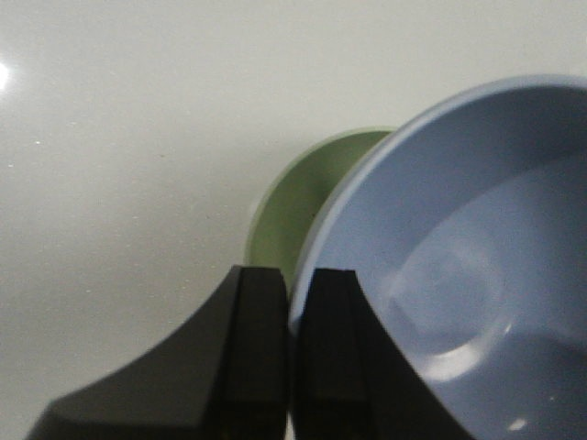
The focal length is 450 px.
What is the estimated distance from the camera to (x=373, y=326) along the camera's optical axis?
9.1 centimetres

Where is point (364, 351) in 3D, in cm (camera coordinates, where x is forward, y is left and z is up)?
(8.3, -1.3, -2.8)

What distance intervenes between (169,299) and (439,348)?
15.0 cm

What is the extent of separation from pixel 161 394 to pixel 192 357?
0.011 metres

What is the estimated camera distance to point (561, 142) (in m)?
0.139

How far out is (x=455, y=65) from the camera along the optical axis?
0.279 m

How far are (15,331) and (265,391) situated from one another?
0.728ft

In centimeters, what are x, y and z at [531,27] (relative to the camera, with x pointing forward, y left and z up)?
(28.7, -15.0, 10.9)

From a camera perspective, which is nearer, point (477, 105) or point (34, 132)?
point (477, 105)

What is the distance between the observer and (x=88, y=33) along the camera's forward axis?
0.822 feet

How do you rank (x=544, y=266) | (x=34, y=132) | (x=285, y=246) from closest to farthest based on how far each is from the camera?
(x=544, y=266)
(x=285, y=246)
(x=34, y=132)

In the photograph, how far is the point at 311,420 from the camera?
2.87 inches

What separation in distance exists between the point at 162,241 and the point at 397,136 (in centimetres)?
16.7

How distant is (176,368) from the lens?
72 mm

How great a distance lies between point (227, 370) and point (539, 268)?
12.8cm

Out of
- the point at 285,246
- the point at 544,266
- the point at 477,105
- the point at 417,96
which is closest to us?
the point at 477,105

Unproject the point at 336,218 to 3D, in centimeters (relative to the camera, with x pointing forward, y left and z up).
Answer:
(12.5, -1.2, -0.5)

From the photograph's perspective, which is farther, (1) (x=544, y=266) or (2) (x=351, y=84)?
(2) (x=351, y=84)

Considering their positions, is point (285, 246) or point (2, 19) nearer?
point (285, 246)

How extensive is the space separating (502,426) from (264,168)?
16.7cm

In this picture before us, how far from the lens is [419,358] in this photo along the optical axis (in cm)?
16.2

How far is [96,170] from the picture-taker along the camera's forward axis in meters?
0.248

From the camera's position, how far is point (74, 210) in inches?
9.66
